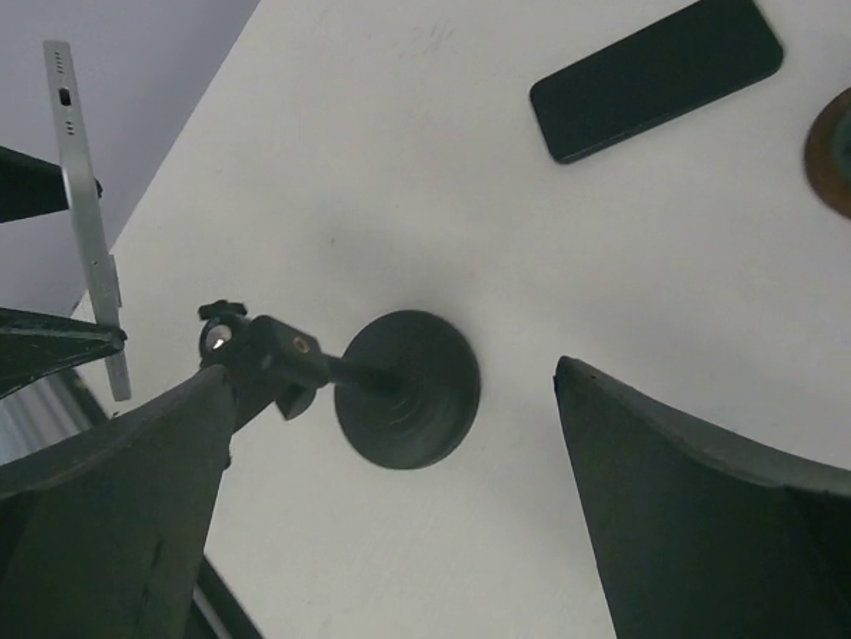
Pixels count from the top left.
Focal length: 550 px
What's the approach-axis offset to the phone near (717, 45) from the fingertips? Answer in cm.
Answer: 26.6 cm.
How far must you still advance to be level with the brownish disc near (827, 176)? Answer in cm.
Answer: 16.3 cm.
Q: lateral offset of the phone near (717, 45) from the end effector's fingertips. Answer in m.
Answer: Right 0.202 m.
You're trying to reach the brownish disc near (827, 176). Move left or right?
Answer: Right.
